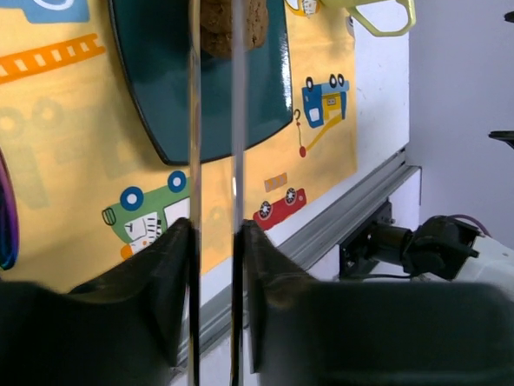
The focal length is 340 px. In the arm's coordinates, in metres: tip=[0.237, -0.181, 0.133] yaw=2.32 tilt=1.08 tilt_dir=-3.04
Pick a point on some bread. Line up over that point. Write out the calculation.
Bread: pixel (216, 11)
Spot straight below the gripper: (90, 201)
Error right in the picture ≈ 0.058 m
Error up in the picture ≈ 0.122 m
Picture right, in the arm's axes = (cos(yaw), sin(yaw)) = (cos(2.32), sin(2.32)) = (-0.681, 0.732)
Picture up, in the arm's axes = (-sin(yaw), cos(yaw)) = (-0.732, -0.681)
Move = error right × picture right + error up × picture up = 0.058 × (-0.681, 0.732) + 0.122 × (-0.732, -0.681) = (-0.129, -0.041) m
Target = tip + move = (0.237, -0.181) + (-0.129, -0.041) = (0.108, -0.222) m
Length of the move = √((-0.129)² + (-0.041)²) = 0.135 m
Lined up before the move (within 0.02 m)? 0.135 ≥ 0.02, so no
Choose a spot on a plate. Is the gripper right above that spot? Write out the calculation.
Plate: pixel (157, 81)
Spot straight below the gripper: (90, 201)
Error right in the picture ≈ 0.038 m
Error up in the picture ≈ 0.081 m
Picture right, in the arm's axes = (cos(yaw), sin(yaw)) = (cos(2.32), sin(2.32)) = (-0.681, 0.732)
Picture up, in the arm's axes = (-sin(yaw), cos(yaw)) = (-0.732, -0.681)
Move = error right × picture right + error up × picture up = 0.038 × (-0.681, 0.732) + 0.081 × (-0.732, -0.681) = (-0.085, -0.027) m
Target = tip + move = (0.237, -0.181) + (-0.085, -0.027) = (0.152, -0.208) m
Length of the move = √((-0.085)² + (-0.027)²) = 0.089 m
Lined up (within 0.02 m)? 0.089 ≥ 0.02, so no
